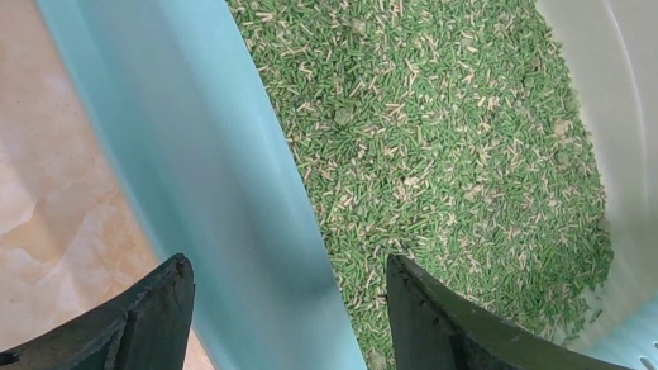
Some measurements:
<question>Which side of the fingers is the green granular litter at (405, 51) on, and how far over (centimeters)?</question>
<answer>right 6.8</answer>
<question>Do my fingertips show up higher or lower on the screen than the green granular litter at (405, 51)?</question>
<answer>lower</answer>
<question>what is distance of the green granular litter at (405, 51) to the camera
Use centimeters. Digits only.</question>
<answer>29.5</answer>
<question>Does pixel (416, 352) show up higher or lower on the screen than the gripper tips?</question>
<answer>lower</answer>
